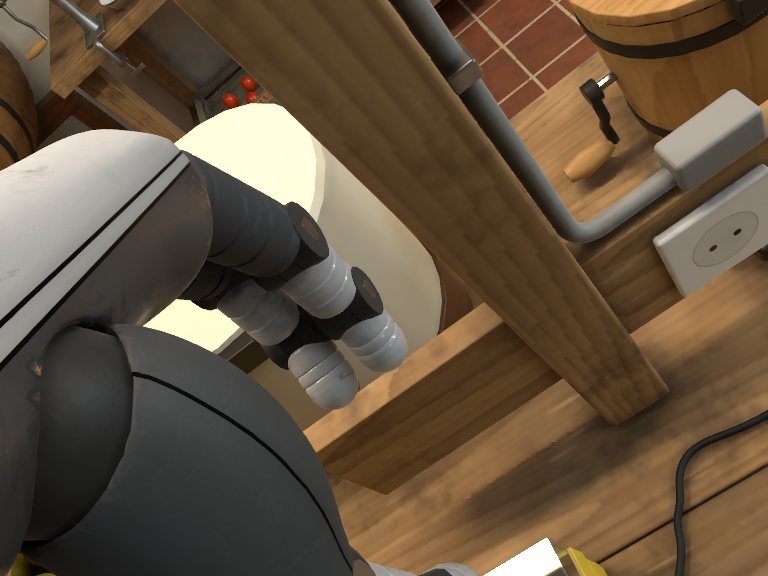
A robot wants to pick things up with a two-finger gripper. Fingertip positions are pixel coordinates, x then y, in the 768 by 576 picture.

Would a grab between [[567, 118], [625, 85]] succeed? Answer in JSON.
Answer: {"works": true}

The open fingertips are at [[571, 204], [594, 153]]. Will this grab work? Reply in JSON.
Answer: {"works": false, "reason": "finger_hits_object"}

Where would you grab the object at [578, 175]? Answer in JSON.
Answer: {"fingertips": [[578, 120], [614, 88]]}

